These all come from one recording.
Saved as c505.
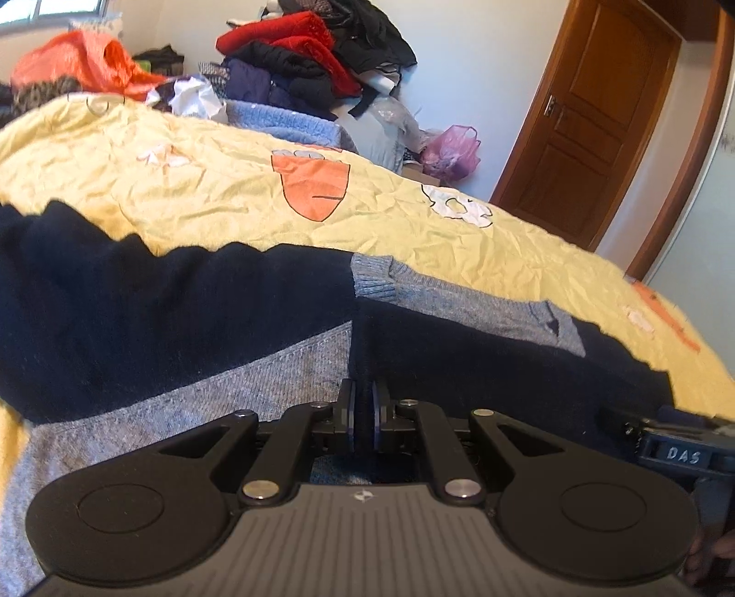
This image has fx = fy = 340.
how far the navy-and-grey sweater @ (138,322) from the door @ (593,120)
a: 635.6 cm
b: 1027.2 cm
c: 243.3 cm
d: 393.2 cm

c

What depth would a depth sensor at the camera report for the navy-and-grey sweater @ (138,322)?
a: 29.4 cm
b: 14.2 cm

b

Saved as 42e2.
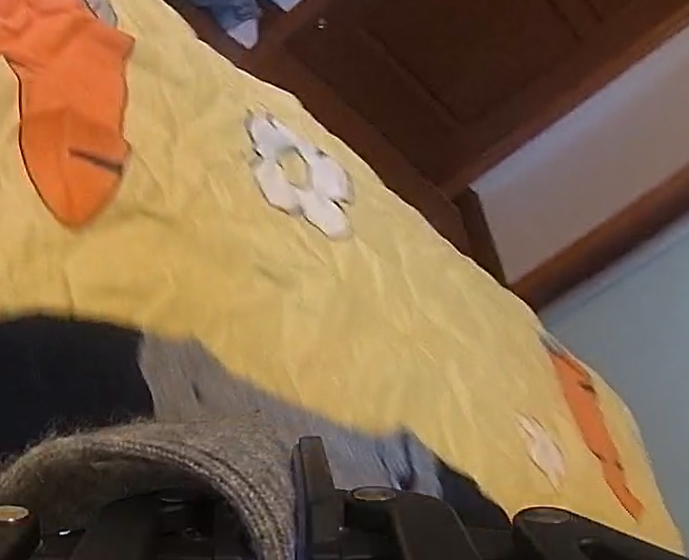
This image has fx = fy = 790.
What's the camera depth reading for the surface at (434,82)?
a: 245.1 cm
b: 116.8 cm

a

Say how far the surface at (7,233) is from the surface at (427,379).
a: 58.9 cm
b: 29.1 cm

b

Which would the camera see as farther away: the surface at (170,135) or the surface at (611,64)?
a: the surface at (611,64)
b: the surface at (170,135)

a

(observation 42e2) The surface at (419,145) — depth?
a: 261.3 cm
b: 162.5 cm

a

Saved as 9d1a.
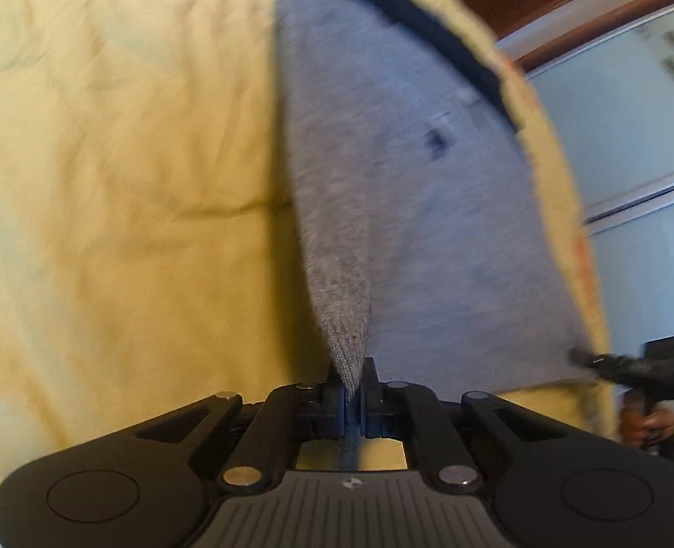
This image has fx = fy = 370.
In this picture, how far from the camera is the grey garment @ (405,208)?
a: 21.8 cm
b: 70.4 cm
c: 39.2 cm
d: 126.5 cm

a

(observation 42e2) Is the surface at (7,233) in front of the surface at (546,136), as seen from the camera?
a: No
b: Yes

b

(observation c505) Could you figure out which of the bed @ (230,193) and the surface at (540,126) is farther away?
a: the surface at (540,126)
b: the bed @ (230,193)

a

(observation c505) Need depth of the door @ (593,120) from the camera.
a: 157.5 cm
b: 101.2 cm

a

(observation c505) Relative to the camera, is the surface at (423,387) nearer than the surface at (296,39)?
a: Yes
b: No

a

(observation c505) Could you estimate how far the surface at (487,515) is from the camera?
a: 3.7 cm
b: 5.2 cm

b

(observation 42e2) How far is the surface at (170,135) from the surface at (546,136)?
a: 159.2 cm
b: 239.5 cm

b

